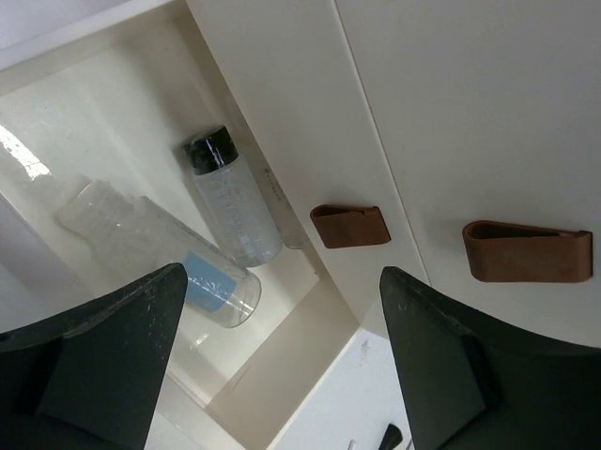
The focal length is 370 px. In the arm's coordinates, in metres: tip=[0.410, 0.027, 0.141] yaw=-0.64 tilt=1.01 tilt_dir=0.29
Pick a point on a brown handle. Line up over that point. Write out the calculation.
Brown handle: at (350, 225)
Spot straight below the gripper: (190, 246)
Error right in the picture ≈ 0.043 m
Error up in the picture ≈ 0.016 m
Picture right, in the arm's axes = (cos(yaw), sin(yaw)) = (cos(-0.64), sin(-0.64)) = (0.802, -0.597)
Picture up, in the arm's axes = (-sin(yaw), cos(yaw)) = (0.597, 0.802)
Move = error right × picture right + error up × picture up = 0.043 × (0.802, -0.597) + 0.016 × (0.597, 0.802) = (0.044, -0.013) m
Goal = tip + move = (0.410, 0.027) + (0.044, -0.013) = (0.454, 0.014) m
Distance to move = √(0.044² + (-0.013)²) = 0.046 m
Lined up before the move (within 0.02 m)? 0.046 ≥ 0.02, so no
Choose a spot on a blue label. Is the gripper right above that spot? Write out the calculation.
Blue label: at (209, 282)
Spot straight below the gripper: (190, 246)
Error right in the picture ≈ 0.010 m
Error up in the picture ≈ -0.022 m
Picture right, in the arm's axes = (cos(yaw), sin(yaw)) = (cos(-0.64), sin(-0.64)) = (0.802, -0.597)
Picture up, in the arm's axes = (-sin(yaw), cos(yaw)) = (0.597, 0.802)
Move = error right × picture right + error up × picture up = 0.010 × (0.802, -0.597) + (-0.022) × (0.597, 0.802) = (-0.005, -0.024) m
Goal = tip + move = (0.410, 0.027) + (-0.005, -0.024) = (0.405, 0.003) m
Distance to move = √((-0.005)² + (-0.024)²) = 0.025 m
Lined up (within 0.02 m)? 0.025 ≥ 0.02, so no
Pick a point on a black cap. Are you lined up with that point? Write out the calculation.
Black cap: at (212, 150)
Spot straight below the gripper: (190, 246)
Error right in the picture ≈ 0.020 m
Error up in the picture ≈ 0.055 m
Picture right, in the arm's axes = (cos(yaw), sin(yaw)) = (cos(-0.64), sin(-0.64)) = (0.802, -0.597)
Picture up, in the arm's axes = (-sin(yaw), cos(yaw)) = (0.597, 0.802)
Move = error right × picture right + error up × picture up = 0.020 × (0.802, -0.597) + 0.055 × (0.597, 0.802) = (0.049, 0.032) m
Goal = tip + move = (0.410, 0.027) + (0.049, 0.032) = (0.459, 0.059) m
Distance to move = √(0.049² + 0.032²) = 0.059 m
Lined up (within 0.02 m)? 0.059 ≥ 0.02, so no
